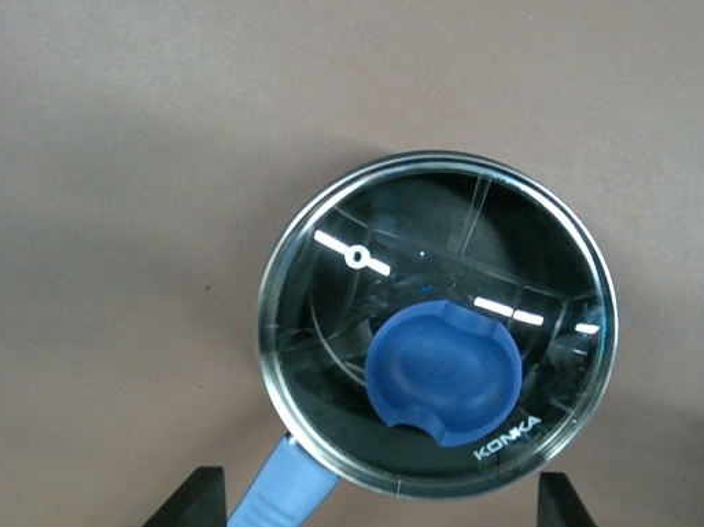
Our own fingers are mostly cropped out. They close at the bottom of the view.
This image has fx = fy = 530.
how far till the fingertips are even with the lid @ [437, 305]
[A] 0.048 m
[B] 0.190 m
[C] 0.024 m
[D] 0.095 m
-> A
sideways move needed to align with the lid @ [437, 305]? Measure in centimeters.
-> right: 1.8 cm
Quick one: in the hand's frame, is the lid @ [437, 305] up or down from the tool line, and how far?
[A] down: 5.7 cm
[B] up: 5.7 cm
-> B
